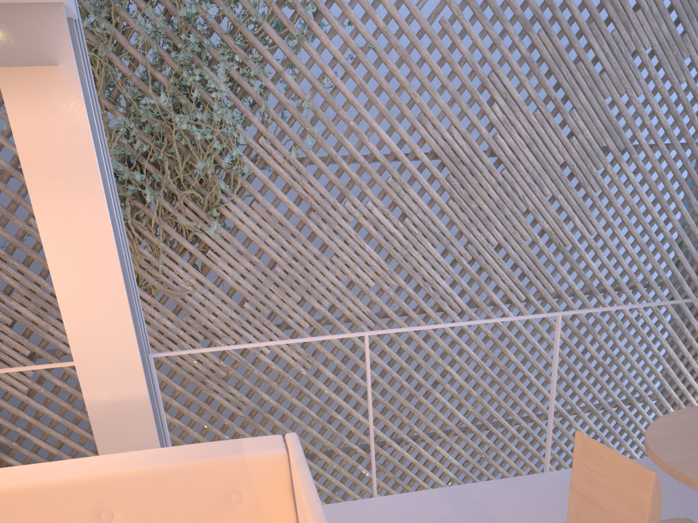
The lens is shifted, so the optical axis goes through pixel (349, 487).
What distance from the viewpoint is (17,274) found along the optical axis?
2.52 m

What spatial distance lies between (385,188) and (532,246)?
0.98 m

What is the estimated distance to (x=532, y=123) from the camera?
295 cm

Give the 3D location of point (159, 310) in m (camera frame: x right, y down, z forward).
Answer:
(-0.93, -0.87, 2.75)

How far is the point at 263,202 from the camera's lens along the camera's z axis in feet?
8.88

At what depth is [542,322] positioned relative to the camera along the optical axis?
3.47 metres

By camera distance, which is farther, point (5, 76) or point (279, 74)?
point (279, 74)

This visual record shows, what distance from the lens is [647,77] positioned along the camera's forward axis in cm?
311

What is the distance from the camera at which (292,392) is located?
4474 mm

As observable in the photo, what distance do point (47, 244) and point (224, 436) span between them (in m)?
1.89

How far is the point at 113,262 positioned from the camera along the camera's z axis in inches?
48.9

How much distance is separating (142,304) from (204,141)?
782 mm

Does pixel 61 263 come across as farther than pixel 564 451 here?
No

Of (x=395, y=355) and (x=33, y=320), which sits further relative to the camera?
(x=395, y=355)

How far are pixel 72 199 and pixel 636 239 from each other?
333 cm

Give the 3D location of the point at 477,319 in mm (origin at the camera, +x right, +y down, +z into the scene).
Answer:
(749, -978, 3268)

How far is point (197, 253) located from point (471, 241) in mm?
1476

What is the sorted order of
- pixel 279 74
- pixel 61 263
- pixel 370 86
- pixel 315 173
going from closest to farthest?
pixel 61 263 < pixel 279 74 < pixel 315 173 < pixel 370 86

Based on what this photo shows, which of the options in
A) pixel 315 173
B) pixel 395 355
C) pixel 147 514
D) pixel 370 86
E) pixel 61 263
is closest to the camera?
pixel 147 514

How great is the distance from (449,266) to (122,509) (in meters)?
2.59

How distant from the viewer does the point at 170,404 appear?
2987 millimetres

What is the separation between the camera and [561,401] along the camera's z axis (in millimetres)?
4965

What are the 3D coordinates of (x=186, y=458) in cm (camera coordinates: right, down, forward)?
(-32, -6, 110)
